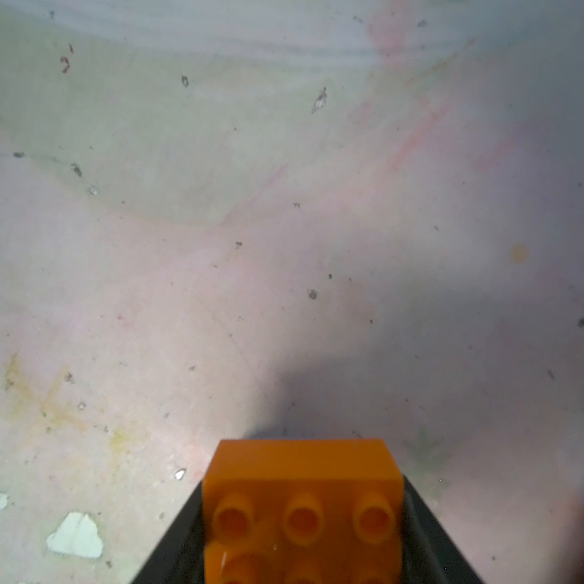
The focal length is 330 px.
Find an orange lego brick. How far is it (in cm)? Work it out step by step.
Position in the image: (301, 501)
Edges: (202, 511), (402, 511)
Span in the image = 402 − 202 = 200 px
Actual span ≈ 4.1 cm
Distance from the camera = focal length × actual span / span in the image = 330 × 4.1 / 200 = 6.8 cm
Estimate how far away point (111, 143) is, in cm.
11.6
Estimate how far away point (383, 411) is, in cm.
11.8
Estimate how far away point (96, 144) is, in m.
0.116
